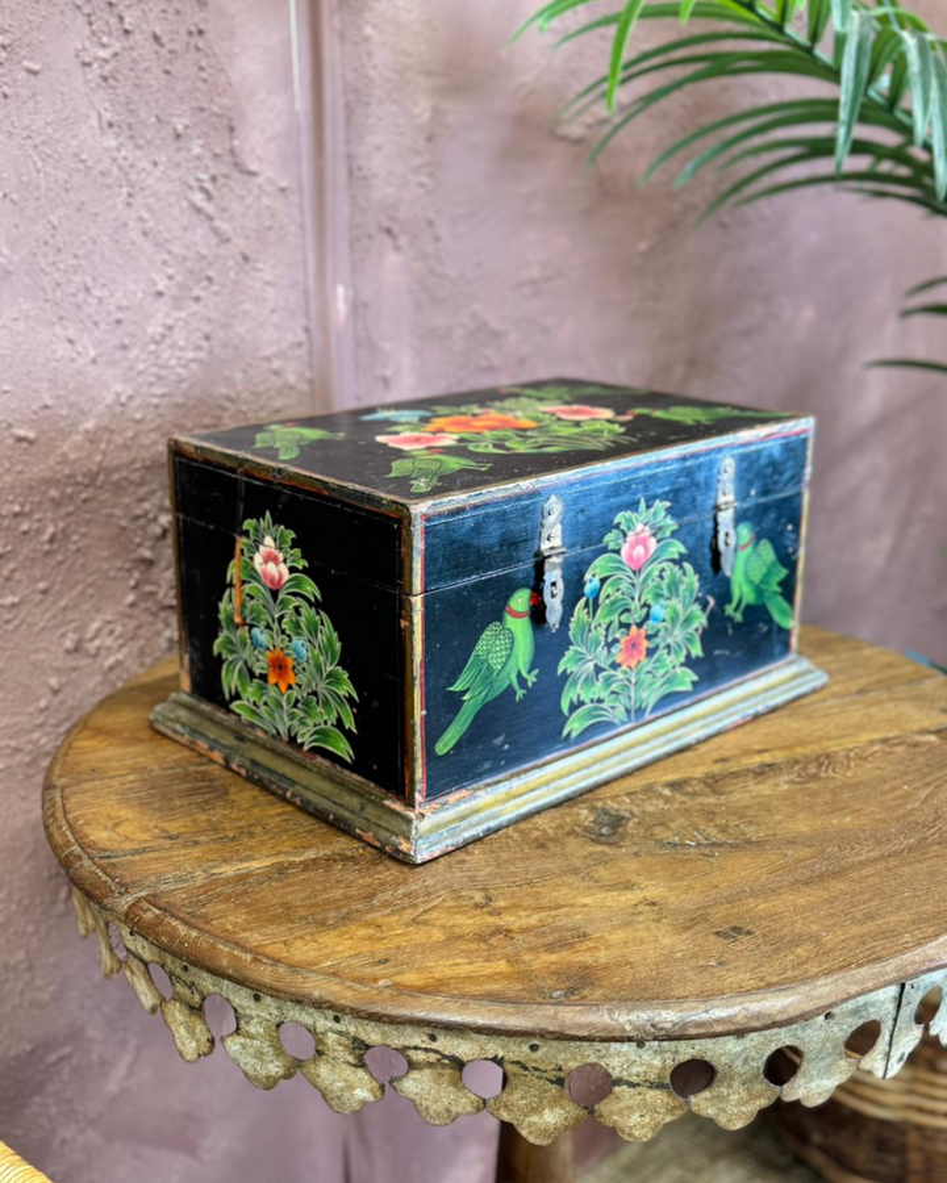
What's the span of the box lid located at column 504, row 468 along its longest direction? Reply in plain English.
It measures roughly 14.8 inches.
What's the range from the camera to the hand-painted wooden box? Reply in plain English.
Around 41.1 inches.
